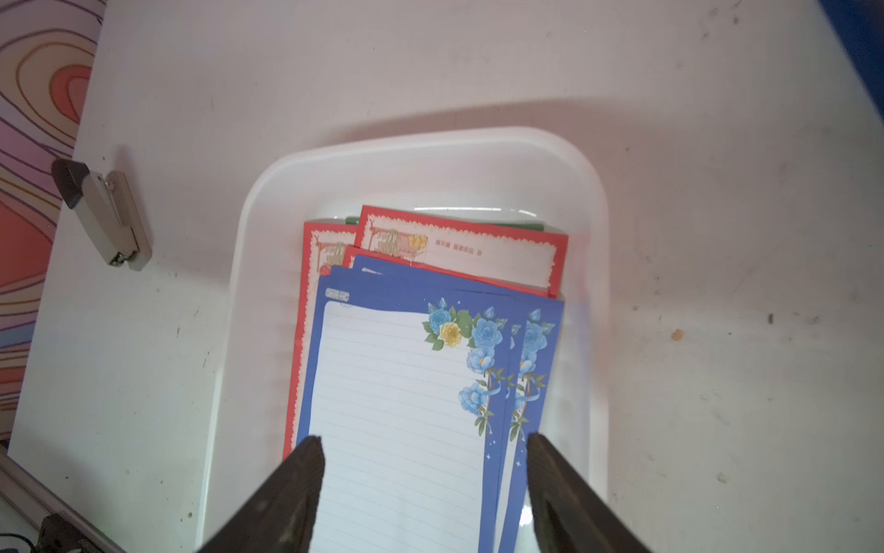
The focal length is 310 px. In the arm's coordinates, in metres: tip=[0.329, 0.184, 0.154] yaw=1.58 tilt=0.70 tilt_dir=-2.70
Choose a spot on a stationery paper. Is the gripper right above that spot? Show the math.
Stationery paper: pixel (517, 256)
Going straight down, the gripper lands at: (493, 382)
Offset right in the picture ≈ 0.021 m
Offset up in the picture ≈ 0.086 m
Picture right, in the arm's axes = (cos(yaw), sin(yaw)) = (cos(1.58), sin(1.58)) = (-0.009, 1.000)
Picture up, in the arm's axes = (-sin(yaw), cos(yaw)) = (-1.000, -0.009)
Move = offset right · picture right + offset up · picture up = 0.021 · (-0.009, 1.000) + 0.086 · (-1.000, -0.009) = (-0.086, 0.020) m
Target = tip + move = (0.329, 0.184) + (-0.086, 0.020) = (0.243, 0.204) m
Distance to move = √((-0.086)² + 0.020²) = 0.088 m
Lined up (within 0.02 m)? 0.088 ≥ 0.02, so no
